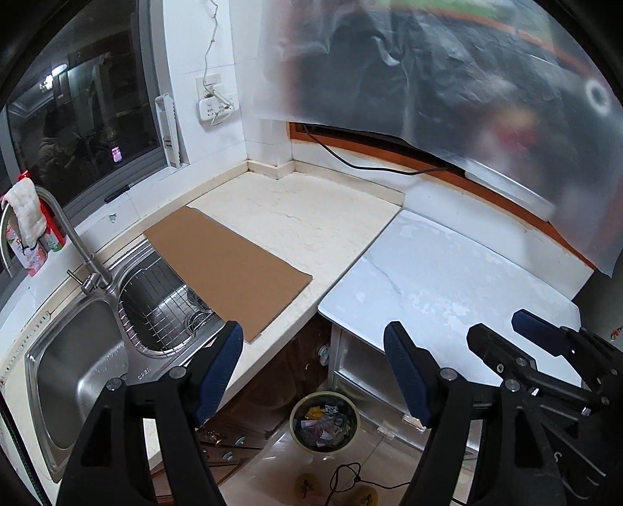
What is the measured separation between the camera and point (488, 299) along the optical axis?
382 millimetres

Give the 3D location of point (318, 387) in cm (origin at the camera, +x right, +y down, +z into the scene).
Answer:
(3.4, 48.1, 84.0)

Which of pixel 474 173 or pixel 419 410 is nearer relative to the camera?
pixel 419 410

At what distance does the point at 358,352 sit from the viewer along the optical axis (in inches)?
18.99

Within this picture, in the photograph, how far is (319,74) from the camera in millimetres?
423

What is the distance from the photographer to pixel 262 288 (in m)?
0.418

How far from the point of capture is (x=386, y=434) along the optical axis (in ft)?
2.248

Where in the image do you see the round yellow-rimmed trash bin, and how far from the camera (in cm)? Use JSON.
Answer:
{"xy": [325, 422], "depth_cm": 74.7}

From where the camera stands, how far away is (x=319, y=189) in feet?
2.224

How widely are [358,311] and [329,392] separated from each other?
1.665 feet

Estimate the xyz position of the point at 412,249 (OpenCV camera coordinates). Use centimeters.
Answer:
(22.5, -2.9, 48.9)

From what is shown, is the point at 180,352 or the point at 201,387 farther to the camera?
the point at 180,352

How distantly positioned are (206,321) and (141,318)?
246mm

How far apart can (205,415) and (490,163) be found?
0.548m

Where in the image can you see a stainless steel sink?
(78, 350)

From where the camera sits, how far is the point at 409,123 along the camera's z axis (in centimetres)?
41.6

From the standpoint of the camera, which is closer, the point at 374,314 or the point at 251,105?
the point at 374,314

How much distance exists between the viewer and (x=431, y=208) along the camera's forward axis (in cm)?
54.4

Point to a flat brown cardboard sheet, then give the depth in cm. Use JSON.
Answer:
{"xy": [230, 269], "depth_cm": 45.6}

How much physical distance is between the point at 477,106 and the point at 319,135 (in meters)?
0.451
